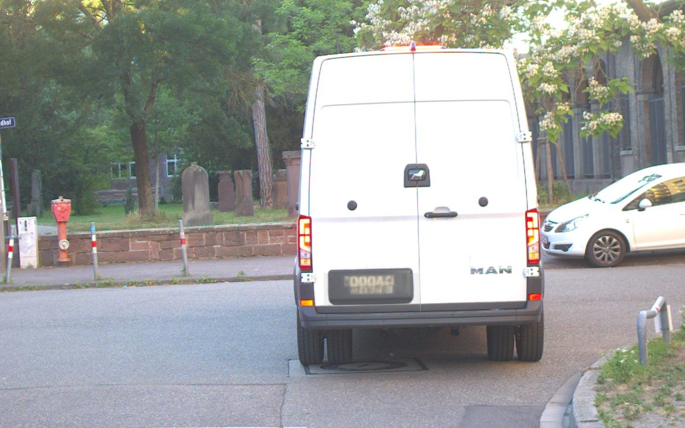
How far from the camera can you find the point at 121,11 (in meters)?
47.9

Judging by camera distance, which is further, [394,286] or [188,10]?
[188,10]

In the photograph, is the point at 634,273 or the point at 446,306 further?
the point at 634,273

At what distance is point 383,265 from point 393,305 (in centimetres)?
32

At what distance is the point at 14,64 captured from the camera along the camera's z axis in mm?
44166

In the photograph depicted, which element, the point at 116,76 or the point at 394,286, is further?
the point at 116,76

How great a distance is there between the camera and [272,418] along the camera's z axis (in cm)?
1068

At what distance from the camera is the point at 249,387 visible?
39.5 feet

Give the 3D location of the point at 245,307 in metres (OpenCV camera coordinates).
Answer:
(-1.24, 1.18, 19.58)

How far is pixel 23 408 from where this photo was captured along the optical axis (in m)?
11.2

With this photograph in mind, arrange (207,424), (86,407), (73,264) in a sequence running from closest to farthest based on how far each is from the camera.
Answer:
(207,424)
(86,407)
(73,264)

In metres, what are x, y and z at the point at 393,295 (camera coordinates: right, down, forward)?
(0.39, 0.62, 11.74)

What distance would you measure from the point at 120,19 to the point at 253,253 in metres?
26.0

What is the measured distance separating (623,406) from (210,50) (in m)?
35.5

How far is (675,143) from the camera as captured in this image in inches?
1887

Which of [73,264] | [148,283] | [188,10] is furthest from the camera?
[188,10]

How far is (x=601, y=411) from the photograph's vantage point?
9.93m

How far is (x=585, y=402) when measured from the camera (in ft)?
36.2

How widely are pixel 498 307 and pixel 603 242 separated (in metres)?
13.0

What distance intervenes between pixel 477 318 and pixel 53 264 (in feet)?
58.7

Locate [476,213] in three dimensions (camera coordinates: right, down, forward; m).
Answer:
(1.03, 0.00, 11.75)

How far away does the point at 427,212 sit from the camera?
1171 centimetres

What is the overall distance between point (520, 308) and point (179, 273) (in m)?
15.5
